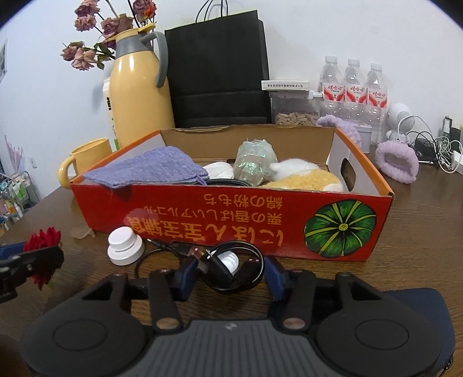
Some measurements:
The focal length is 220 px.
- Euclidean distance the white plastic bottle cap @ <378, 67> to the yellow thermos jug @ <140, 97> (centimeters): 57.9
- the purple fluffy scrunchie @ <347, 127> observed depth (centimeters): 33.5
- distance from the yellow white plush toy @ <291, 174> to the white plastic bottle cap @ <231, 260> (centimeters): 11.8
